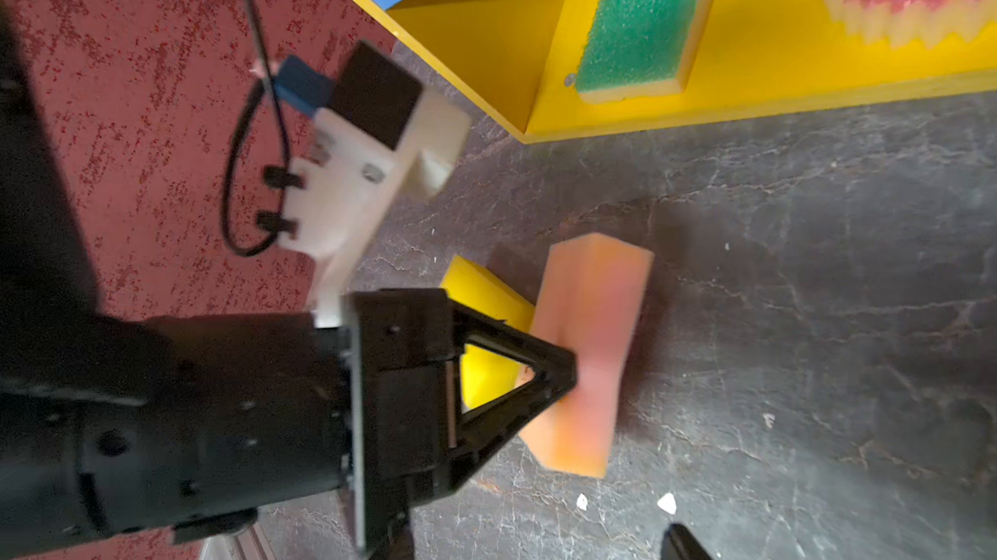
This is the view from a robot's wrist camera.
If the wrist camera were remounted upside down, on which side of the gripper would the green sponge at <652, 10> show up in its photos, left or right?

left

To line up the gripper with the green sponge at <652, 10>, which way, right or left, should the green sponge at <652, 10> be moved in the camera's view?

left

